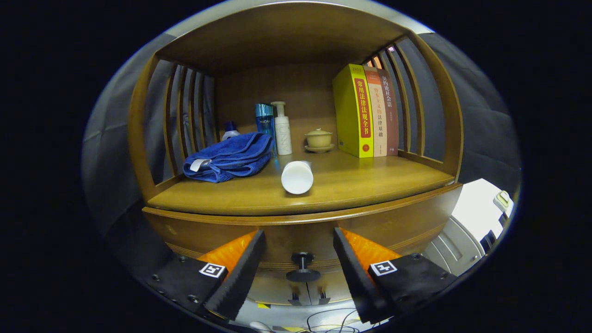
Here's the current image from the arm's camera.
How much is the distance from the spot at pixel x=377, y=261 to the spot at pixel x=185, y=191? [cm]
28.2cm
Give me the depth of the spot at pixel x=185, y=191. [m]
0.203m
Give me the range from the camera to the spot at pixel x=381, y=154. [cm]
32.8cm
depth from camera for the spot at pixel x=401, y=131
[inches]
12.2in
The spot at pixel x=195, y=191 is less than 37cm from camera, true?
yes
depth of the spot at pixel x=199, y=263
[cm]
6.3cm
